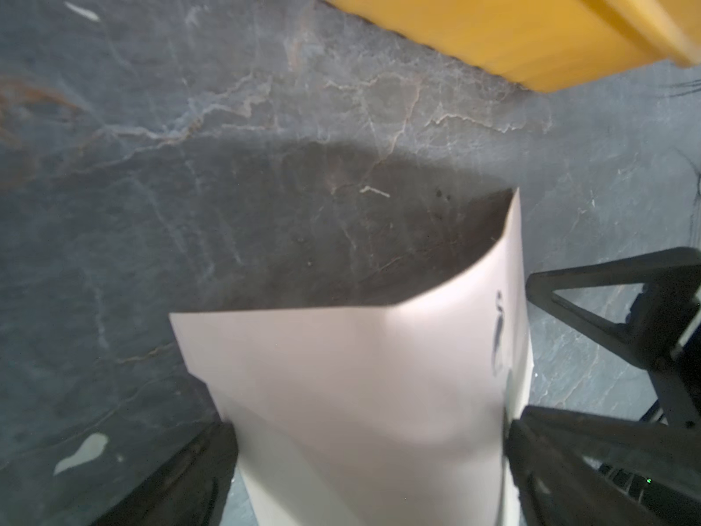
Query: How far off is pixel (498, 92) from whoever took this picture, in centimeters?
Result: About 14.4 centimeters.
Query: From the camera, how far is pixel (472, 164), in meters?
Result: About 0.141 meters.
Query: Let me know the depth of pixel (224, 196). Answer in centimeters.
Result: About 9.1 centimeters.
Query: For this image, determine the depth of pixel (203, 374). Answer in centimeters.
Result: About 9.3 centimeters.
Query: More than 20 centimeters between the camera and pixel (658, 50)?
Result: No.
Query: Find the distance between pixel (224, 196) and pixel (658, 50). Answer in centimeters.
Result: About 15.9 centimeters.
